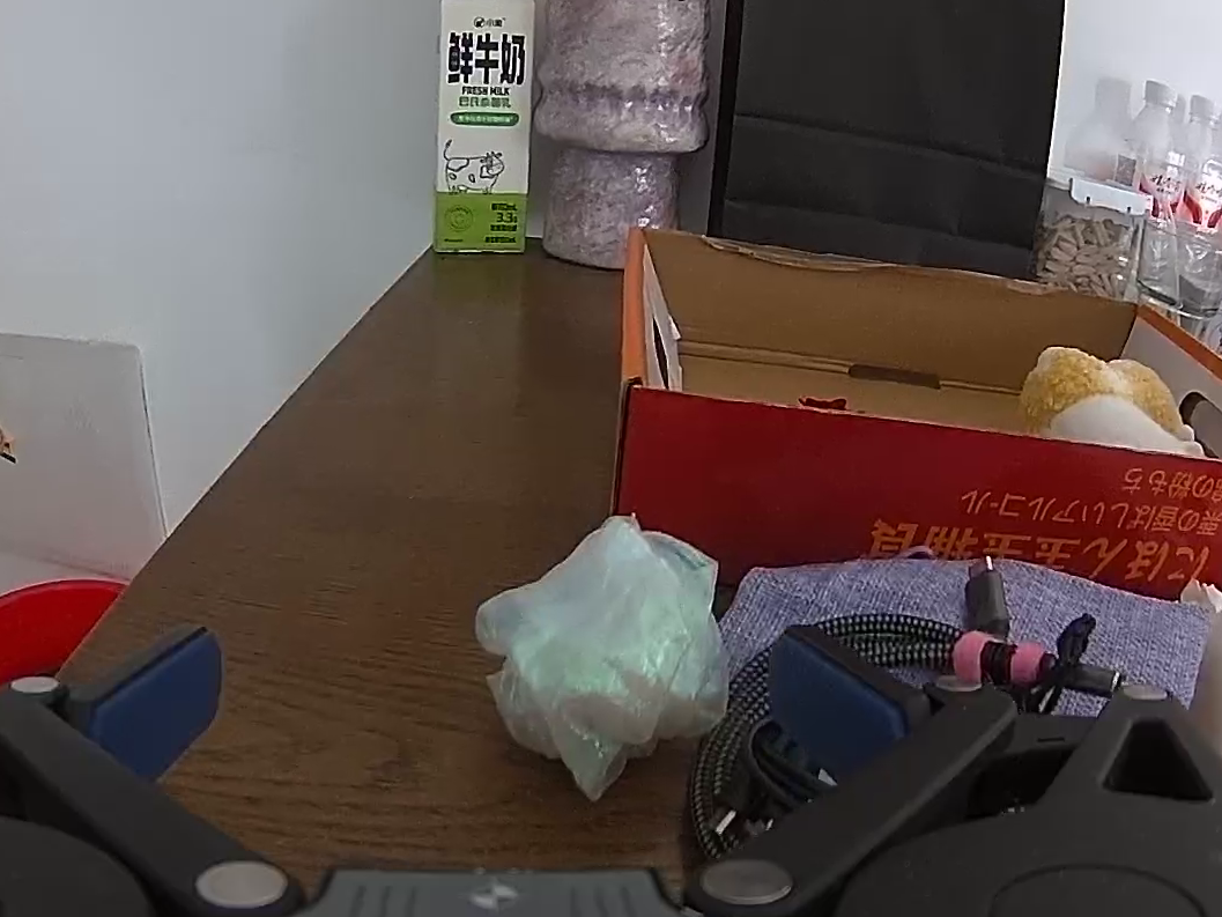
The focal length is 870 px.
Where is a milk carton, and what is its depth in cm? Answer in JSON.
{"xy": [488, 8], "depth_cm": 59.9}
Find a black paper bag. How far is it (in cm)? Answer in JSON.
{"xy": [893, 24], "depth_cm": 53.9}
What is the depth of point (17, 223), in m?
0.851
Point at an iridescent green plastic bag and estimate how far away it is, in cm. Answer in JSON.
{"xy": [609, 650], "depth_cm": 18.6}
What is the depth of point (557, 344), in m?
0.501
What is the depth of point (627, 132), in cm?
59.3
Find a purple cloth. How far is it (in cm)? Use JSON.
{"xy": [1149, 640], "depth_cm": 18.6}
